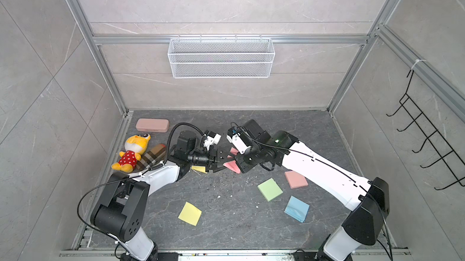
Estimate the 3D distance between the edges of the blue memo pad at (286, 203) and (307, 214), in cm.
8.5
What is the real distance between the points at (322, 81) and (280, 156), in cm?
77.8
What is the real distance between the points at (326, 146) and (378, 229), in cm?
67.0
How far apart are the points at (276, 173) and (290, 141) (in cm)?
47.3
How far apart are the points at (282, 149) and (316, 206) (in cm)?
50.7
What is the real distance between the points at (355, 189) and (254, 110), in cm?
83.3
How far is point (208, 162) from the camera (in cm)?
75.0
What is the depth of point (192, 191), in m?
0.92
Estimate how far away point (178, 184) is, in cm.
94.9
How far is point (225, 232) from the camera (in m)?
0.82
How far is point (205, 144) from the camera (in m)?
0.82
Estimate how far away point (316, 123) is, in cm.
117.9
